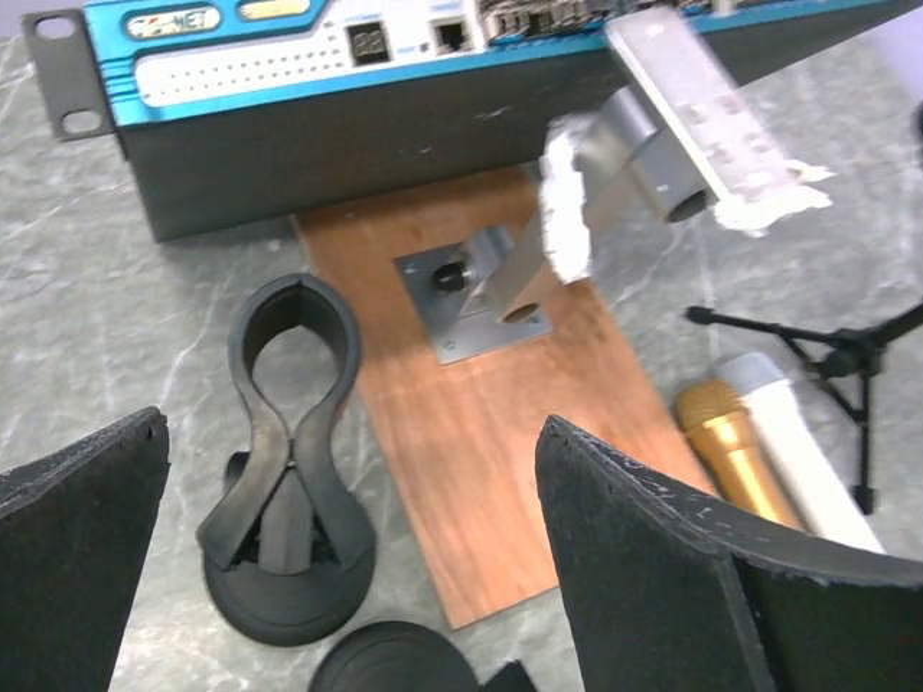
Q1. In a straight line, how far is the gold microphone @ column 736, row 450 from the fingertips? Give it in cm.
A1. Around 39.7 cm, I'd say.

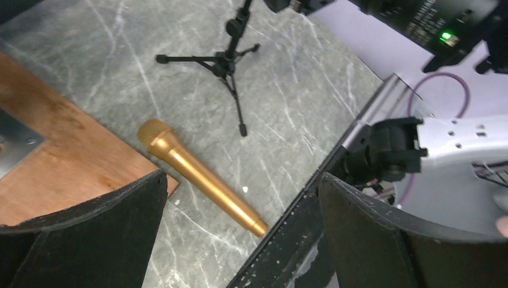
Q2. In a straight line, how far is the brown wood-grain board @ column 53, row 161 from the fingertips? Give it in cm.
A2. Around 31.6 cm, I'd say.

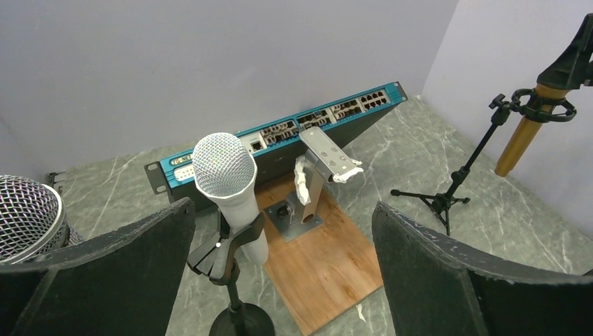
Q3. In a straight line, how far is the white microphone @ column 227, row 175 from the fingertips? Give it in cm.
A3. Around 8.8 cm, I'd say.

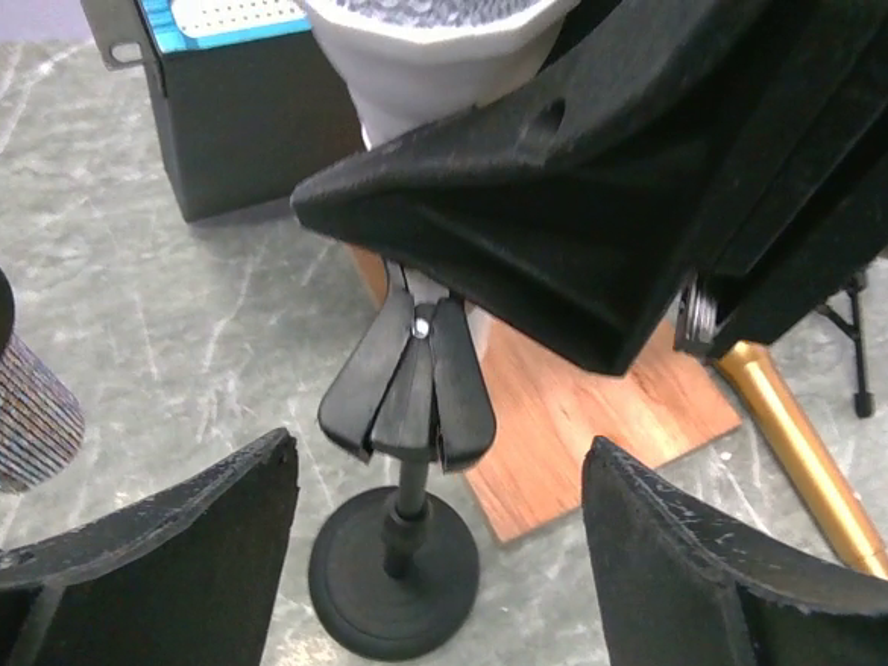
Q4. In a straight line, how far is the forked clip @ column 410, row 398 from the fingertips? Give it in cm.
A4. Around 1.3 cm, I'd say.

